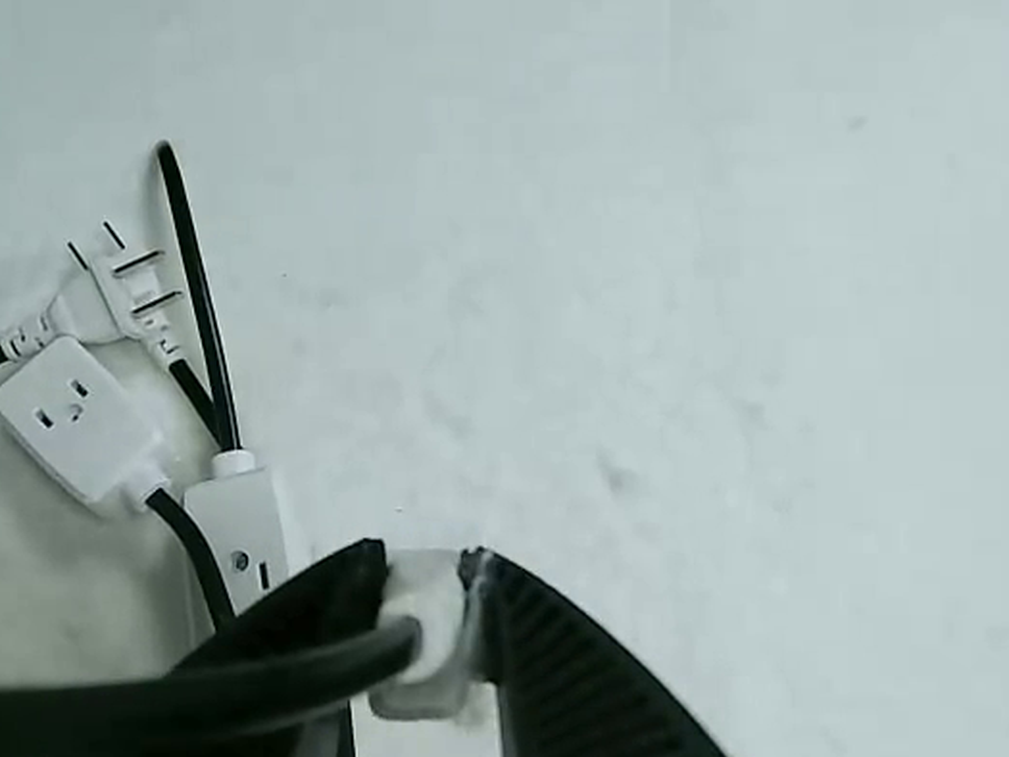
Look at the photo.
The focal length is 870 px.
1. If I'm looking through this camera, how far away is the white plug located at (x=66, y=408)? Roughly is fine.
I'd estimate 24cm.
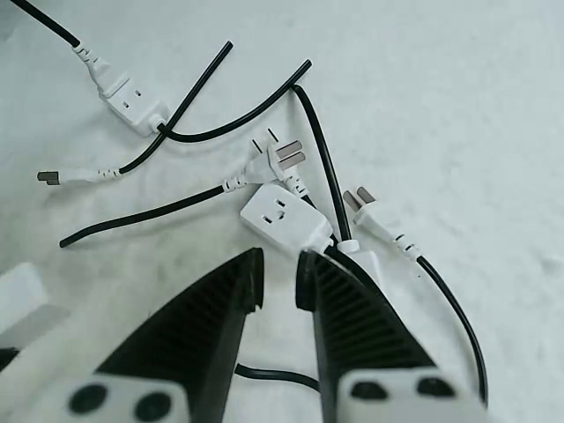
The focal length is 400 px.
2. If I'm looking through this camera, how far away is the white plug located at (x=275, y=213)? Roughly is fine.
I'd estimate 23cm.
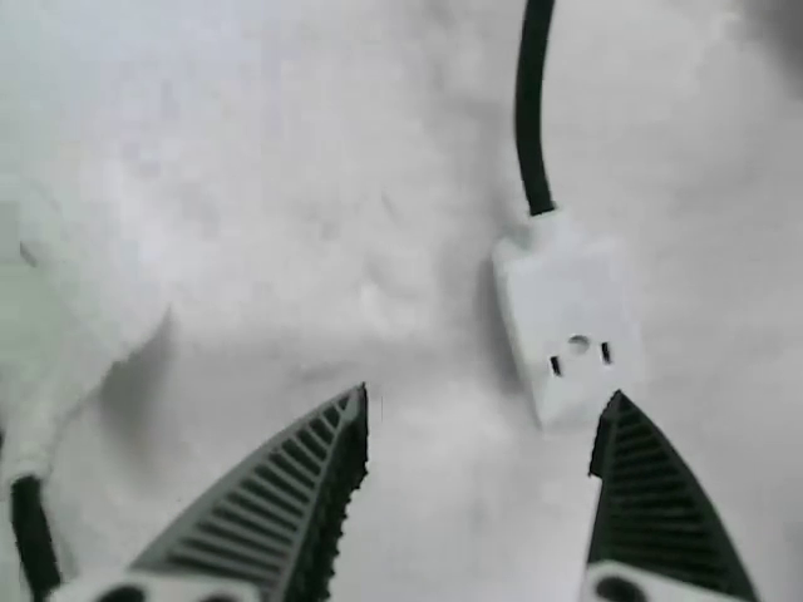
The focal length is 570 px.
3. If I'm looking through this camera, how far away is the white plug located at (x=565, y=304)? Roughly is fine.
I'd estimate 14cm.
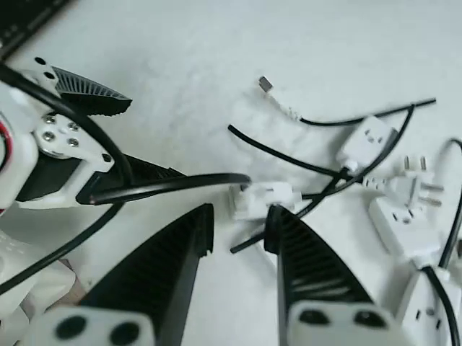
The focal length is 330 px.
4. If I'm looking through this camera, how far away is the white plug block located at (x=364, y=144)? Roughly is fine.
I'd estimate 26cm.
